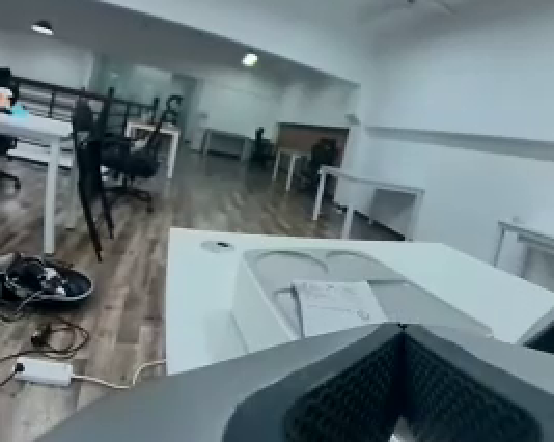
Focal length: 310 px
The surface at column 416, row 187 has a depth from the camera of 137.6 in.
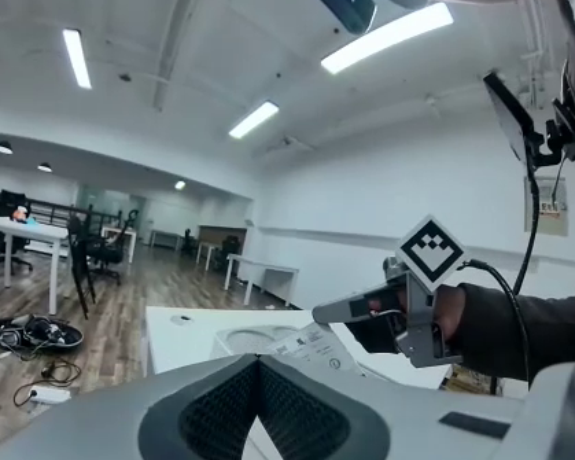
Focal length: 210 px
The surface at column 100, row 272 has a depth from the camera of 88.1 in.
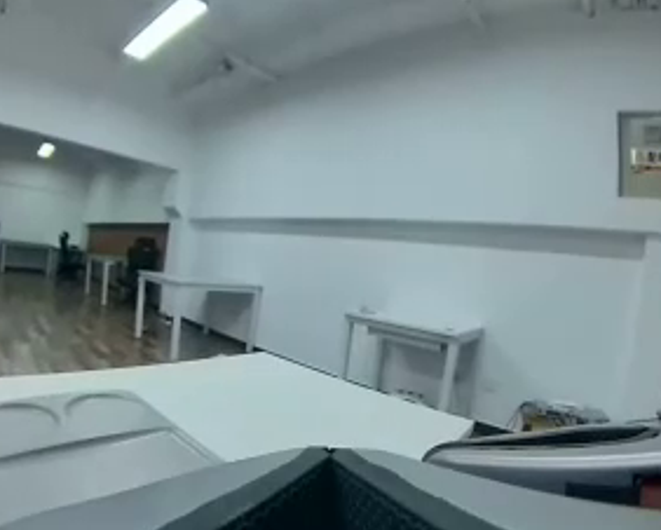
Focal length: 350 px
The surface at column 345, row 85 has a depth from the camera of 120.3 in.
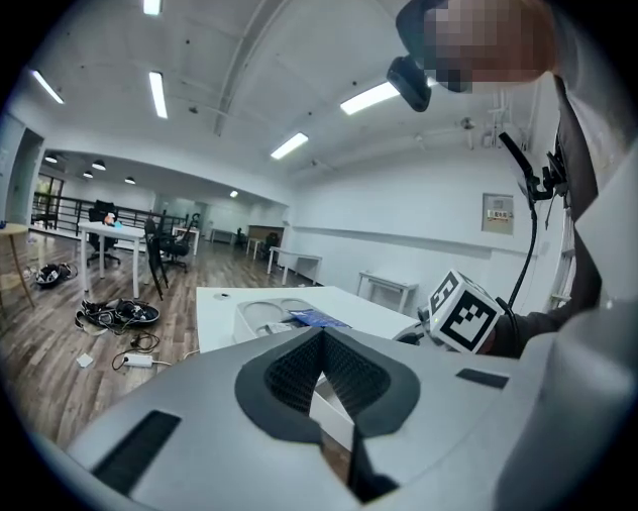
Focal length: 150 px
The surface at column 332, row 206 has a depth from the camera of 139.3 in.
